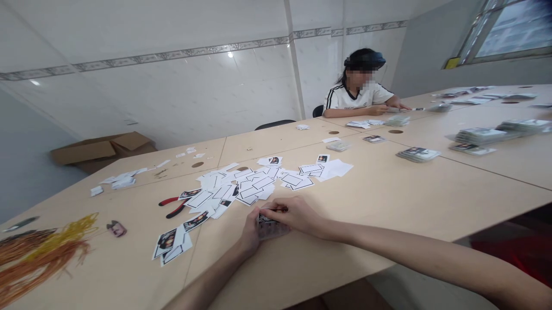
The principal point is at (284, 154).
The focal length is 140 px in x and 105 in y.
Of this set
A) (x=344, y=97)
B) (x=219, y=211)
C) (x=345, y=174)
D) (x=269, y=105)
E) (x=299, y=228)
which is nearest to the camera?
(x=299, y=228)

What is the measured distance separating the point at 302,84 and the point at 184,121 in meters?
1.74

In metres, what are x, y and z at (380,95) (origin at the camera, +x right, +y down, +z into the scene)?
(0.748, -0.609, 1.060)

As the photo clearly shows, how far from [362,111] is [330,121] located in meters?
0.22

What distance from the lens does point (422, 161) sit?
404mm

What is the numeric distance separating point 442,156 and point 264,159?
23.27 inches

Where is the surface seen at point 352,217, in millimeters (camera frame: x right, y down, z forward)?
(138, 169, 275)

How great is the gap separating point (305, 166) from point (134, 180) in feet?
2.51

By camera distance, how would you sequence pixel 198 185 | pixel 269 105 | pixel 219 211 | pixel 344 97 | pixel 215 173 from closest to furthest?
pixel 219 211, pixel 198 185, pixel 215 173, pixel 344 97, pixel 269 105

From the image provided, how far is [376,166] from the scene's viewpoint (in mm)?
424

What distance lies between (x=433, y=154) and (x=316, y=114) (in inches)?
45.56

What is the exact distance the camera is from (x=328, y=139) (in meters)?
0.66

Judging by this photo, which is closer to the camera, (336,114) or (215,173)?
(215,173)

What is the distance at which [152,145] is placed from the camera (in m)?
1.82

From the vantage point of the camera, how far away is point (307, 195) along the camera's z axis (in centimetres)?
35.5

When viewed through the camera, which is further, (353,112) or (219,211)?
(353,112)

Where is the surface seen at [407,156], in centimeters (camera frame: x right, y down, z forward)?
(38.6, 0.6, 42.7)

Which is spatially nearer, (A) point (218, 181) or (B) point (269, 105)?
(A) point (218, 181)

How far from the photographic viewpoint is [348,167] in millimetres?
437

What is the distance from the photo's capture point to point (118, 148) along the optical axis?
148.7 centimetres

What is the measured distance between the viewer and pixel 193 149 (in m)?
0.85

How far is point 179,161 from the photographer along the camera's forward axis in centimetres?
71.8

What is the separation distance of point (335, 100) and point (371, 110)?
0.29 metres
